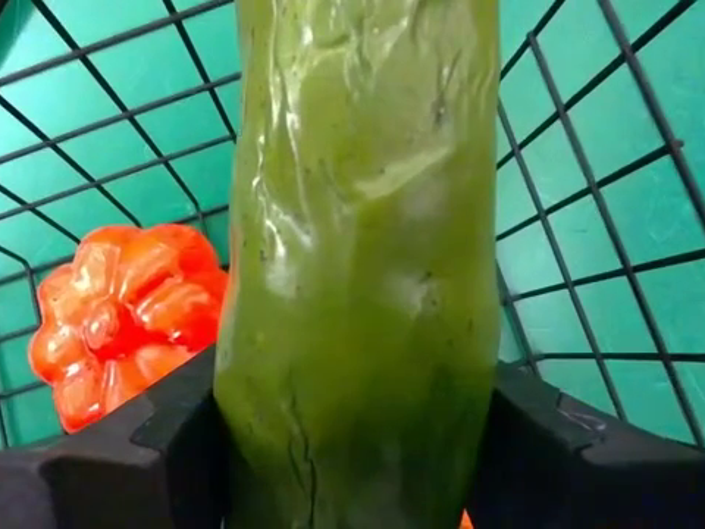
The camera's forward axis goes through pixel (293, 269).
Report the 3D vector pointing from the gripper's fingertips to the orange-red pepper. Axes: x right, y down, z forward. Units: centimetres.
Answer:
(-6.5, 0.3, 4.1)
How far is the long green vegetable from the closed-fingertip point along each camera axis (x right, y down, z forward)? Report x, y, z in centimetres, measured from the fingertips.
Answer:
(-0.2, -1.8, -4.5)
